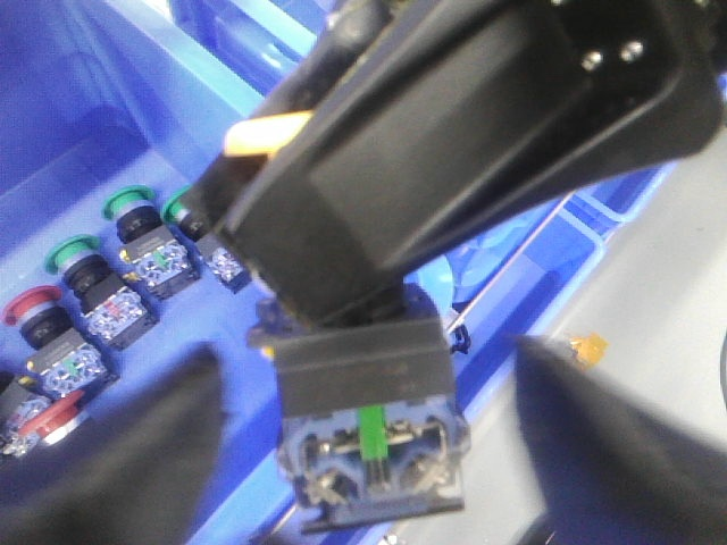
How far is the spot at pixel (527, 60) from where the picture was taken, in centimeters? 7.9 cm.
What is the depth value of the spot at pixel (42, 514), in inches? 2.5 in.
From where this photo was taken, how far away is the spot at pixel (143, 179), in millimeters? 438 mm.
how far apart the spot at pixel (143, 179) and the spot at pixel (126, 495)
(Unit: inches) 15.6 in.
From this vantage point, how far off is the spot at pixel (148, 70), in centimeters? 33.1 cm.
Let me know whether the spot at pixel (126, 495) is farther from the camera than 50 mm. Yep.
